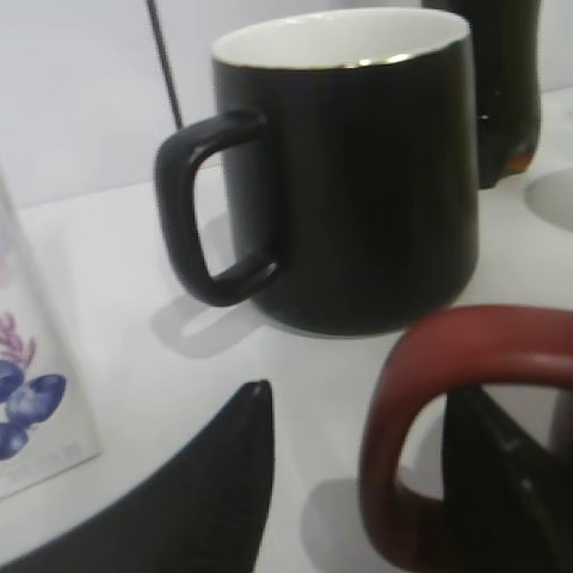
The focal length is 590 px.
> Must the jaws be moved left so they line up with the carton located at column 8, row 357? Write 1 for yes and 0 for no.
1
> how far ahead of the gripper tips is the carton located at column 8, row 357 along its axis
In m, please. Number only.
0.017
